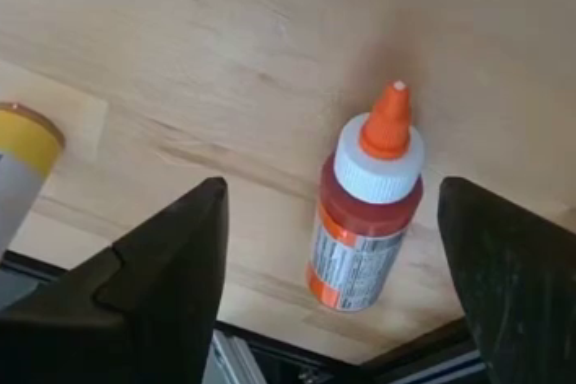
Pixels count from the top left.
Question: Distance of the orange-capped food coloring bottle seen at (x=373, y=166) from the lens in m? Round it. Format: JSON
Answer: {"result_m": 0.16}

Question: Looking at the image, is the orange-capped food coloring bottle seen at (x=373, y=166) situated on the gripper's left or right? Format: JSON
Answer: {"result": "right"}

